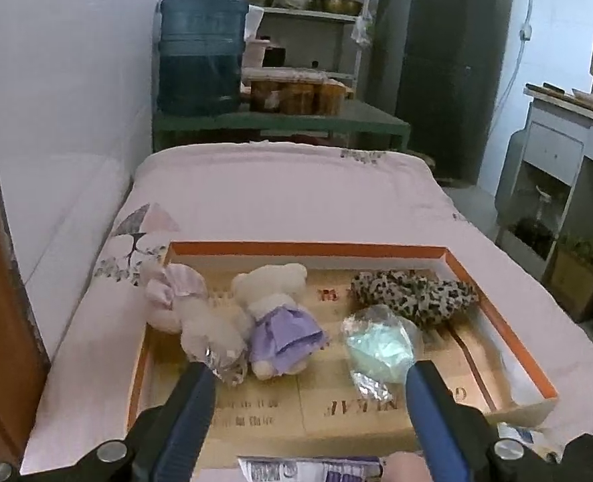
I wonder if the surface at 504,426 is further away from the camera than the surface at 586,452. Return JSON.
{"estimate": true}
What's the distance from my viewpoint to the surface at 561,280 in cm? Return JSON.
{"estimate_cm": 131.5}
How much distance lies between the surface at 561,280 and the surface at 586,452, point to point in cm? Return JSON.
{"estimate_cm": 149.8}
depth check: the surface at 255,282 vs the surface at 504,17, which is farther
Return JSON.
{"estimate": "surface at 504,17"}
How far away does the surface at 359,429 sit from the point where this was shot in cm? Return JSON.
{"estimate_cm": 25.7}
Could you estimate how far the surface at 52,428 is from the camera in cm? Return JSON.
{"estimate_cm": 22.8}
